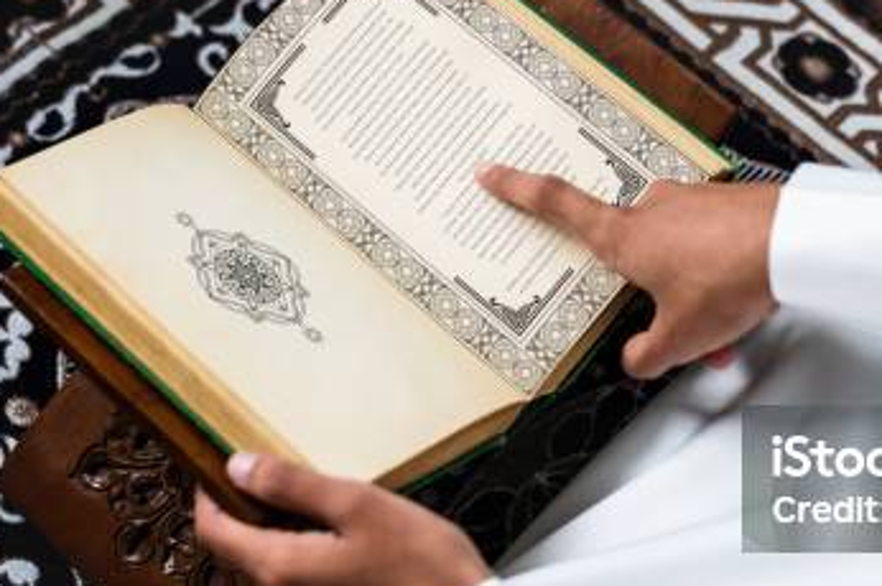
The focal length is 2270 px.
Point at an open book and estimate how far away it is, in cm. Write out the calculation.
Position in the image: (350, 215)
Endpoints: (75, 307), (671, 118)
Size in the image = sqrt((671 - 75)**2 + (307 - 118)**2) = 625 px
Actual size ~ 30.0 cm
Distance = focal length * actual size / size in the image = 2270 * 30.0 / 625 = 109.0 cm
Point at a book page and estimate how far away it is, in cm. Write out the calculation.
Position in the image: (238, 299)
Endpoints: (24, 161), (452, 436)
Size in the image = sqrt((452 - 24)**2 + (436 - 161)**2) = 509 px
Actual size ~ 23.7 cm
Distance = focal length * actual size / size in the image = 2270 * 23.7 / 509 = 105.7 cm
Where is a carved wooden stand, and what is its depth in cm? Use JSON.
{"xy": [159, 457], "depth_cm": 124.1}
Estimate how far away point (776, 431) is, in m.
1.08
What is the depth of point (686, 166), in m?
1.10
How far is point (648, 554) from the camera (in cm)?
104.6
